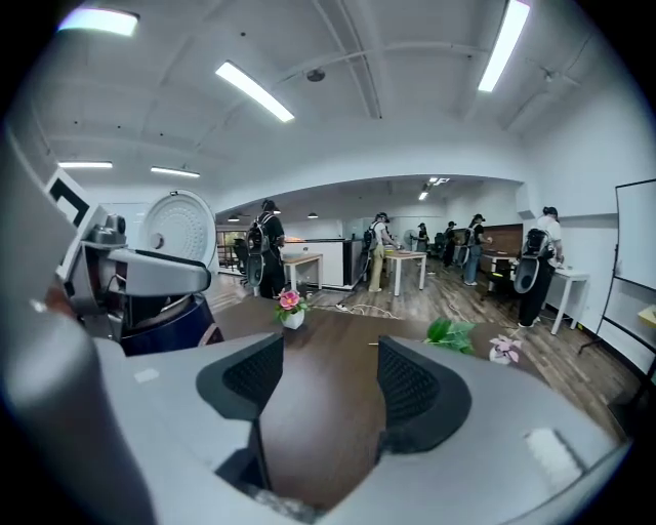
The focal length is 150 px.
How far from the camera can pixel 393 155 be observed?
228.6 centimetres

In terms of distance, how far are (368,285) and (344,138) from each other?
9.899ft

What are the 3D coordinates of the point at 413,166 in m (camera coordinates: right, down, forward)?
(1.394, -1.573, 2.188)

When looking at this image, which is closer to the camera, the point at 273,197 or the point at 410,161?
the point at 410,161

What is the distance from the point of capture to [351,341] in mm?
452

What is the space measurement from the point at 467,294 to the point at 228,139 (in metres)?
6.225

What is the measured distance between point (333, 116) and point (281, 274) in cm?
319.2

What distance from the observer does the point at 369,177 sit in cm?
251.1

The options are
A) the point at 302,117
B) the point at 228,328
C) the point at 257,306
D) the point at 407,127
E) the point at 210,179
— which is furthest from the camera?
the point at 210,179

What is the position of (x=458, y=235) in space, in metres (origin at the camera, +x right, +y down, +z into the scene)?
(4.196, -0.816, 4.195)

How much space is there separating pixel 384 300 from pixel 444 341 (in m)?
2.236

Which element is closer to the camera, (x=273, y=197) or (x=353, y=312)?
(x=353, y=312)

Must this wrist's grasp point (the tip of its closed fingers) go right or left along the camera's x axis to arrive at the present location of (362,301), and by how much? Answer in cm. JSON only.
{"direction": "right", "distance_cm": 52.5}

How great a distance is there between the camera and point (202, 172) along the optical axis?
3884 mm

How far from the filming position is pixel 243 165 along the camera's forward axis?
3.601 meters

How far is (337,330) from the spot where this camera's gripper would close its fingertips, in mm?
456

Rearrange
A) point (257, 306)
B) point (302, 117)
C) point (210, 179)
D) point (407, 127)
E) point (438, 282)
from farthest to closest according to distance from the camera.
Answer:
point (210, 179) → point (438, 282) → point (302, 117) → point (407, 127) → point (257, 306)

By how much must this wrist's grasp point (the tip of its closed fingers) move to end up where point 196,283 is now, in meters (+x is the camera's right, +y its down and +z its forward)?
(-0.120, -0.031, 0.012)

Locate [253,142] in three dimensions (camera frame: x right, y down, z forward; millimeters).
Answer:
(-1946, -2999, 3126)

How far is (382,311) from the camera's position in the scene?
2098 mm

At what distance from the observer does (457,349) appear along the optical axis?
0.300 meters

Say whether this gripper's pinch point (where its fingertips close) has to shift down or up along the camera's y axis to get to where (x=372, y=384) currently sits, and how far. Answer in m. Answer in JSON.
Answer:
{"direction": "down", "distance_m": 0.228}

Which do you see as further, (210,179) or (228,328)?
(210,179)

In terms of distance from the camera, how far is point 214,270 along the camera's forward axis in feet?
15.138

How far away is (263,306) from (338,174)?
108.80 inches

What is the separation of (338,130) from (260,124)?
169.2cm

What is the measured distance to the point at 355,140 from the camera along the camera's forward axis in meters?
2.481
